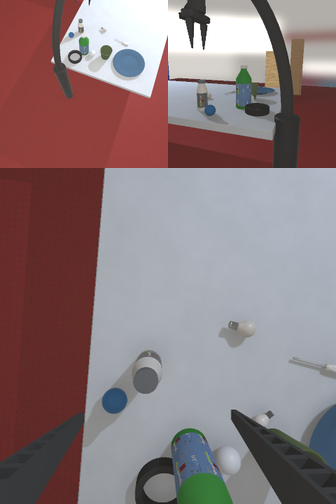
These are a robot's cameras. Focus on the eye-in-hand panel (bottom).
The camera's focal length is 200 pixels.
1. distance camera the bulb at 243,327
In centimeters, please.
35.1 centimetres from the camera.
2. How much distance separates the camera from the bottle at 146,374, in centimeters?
24.6 centimetres from the camera.
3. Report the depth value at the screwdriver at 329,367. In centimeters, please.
38.0 centimetres, roughly.
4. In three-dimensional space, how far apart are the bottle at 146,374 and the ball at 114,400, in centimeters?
My estimate is 12.2 centimetres.
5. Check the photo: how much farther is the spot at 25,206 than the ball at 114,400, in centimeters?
I'd say 57.0 centimetres.
